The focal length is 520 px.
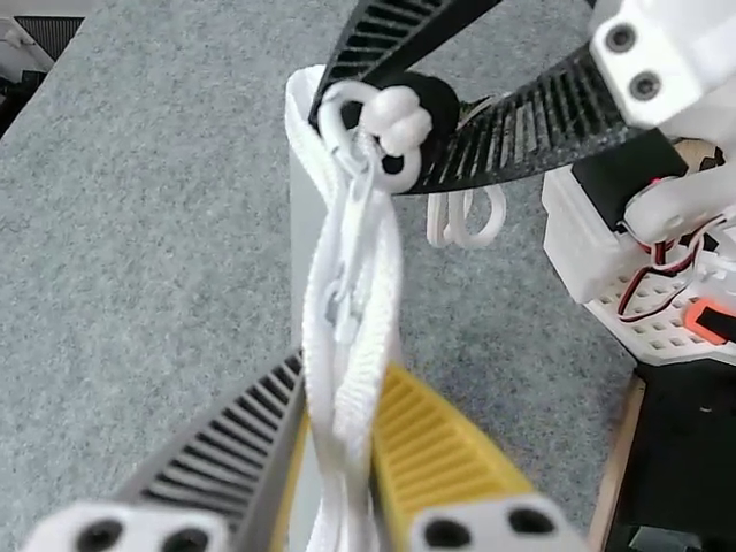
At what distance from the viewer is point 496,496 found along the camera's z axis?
8.0 centimetres

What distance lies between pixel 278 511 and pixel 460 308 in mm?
208

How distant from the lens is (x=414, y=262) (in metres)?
0.299

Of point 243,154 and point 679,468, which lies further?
point 243,154

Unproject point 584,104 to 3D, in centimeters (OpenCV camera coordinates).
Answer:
(5.2, -3.8, 11.9)

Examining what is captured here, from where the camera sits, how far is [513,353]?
27.3 cm

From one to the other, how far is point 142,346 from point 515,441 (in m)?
0.225

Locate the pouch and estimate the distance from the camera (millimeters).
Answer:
[351, 270], 108 millimeters

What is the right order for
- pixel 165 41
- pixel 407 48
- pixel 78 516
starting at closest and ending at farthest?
1. pixel 78 516
2. pixel 407 48
3. pixel 165 41

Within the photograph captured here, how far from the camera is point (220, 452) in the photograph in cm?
9.0

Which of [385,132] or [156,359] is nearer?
[385,132]

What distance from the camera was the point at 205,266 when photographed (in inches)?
13.03

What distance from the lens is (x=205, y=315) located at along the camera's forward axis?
0.321m

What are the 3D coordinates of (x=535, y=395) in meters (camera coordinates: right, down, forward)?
(0.091, 0.063, 0.265)

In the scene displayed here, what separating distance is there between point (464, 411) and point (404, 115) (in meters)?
0.184

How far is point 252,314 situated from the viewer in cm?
31.5

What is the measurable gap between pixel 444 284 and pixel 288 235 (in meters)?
0.102

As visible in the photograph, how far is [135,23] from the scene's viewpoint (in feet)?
1.324
